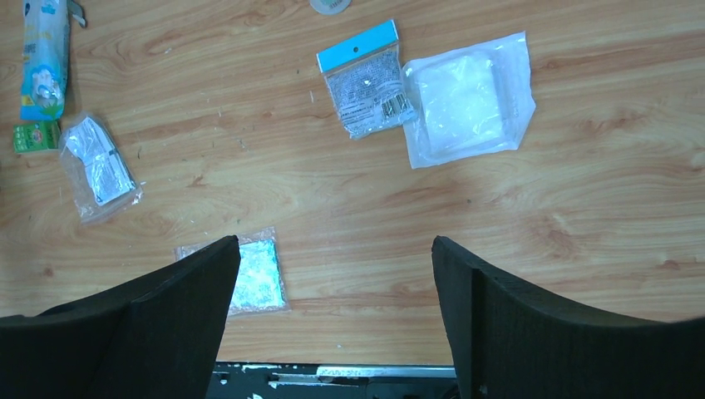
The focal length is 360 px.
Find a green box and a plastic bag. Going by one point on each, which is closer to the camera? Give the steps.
Green box: at (35, 137), depth ≈ 42.8 cm
Plastic bag: at (468, 83), depth ≈ 29.4 cm
Depths: 29.4 < 42.8
Answer: plastic bag
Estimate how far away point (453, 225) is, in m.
0.322
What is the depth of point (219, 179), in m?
0.384
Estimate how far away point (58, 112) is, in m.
0.419
